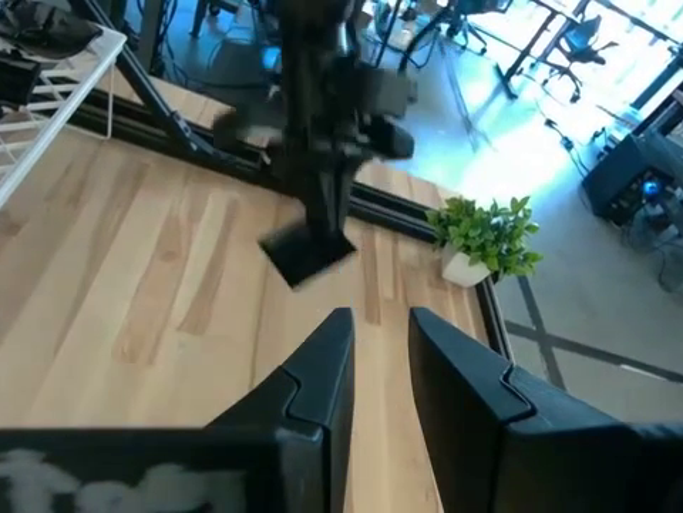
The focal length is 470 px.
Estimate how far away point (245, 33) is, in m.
2.777
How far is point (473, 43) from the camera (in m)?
4.627
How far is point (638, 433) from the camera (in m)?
0.036
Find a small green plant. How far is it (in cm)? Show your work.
Location: (487, 232)
Endpoints: (437, 237), (527, 235)
Span in pixels = √((527 − 437)² + (237 − 235)²) = 90 px
Actual span ≈ 13.0 cm
Distance = focal length × actual span ÷ span in pixels = 470 × 13.0 ÷ 90 = 67.9 cm
